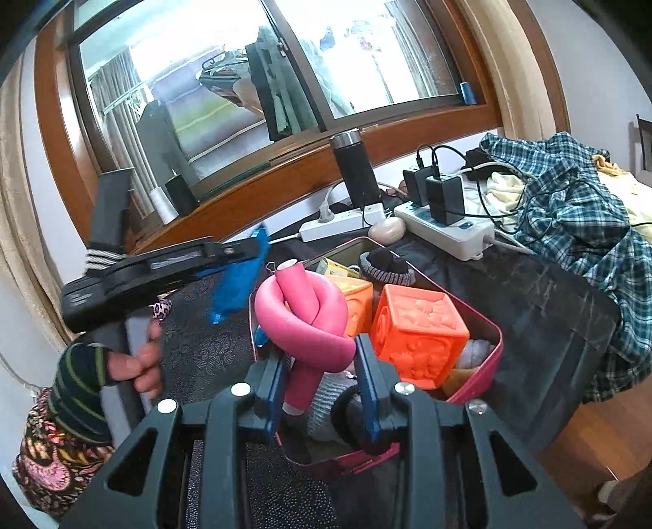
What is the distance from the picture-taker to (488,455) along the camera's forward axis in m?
0.043

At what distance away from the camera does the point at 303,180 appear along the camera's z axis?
25.70 inches

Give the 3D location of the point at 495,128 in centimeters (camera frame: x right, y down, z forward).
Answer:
(79.0, -67.2, 76.8)

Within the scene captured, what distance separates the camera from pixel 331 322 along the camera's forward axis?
10.5 centimetres

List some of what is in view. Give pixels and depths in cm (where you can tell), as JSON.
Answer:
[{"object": "pink tin", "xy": [481, 368], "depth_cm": 13.1}, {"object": "rolled sock", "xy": [387, 265], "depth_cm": 20.3}, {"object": "knot", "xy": [306, 313], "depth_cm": 10.8}, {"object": "dark patterned tablecloth", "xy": [542, 309]}]

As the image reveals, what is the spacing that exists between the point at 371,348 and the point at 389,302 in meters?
0.063

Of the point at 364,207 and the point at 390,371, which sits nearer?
the point at 390,371

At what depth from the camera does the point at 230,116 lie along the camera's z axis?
54.89 inches

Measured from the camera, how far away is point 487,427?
53 millimetres

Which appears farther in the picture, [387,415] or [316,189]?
[316,189]

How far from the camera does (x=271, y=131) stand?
2.711 ft

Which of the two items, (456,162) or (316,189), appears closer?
(316,189)

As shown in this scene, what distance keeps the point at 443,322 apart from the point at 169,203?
69.1 centimetres

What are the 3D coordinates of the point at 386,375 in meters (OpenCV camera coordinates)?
(0.025, 0.037, 0.088)

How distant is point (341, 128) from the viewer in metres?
0.707

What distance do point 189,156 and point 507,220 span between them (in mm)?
1732

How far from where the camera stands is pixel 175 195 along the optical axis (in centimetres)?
54.6

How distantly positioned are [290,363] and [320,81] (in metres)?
0.877
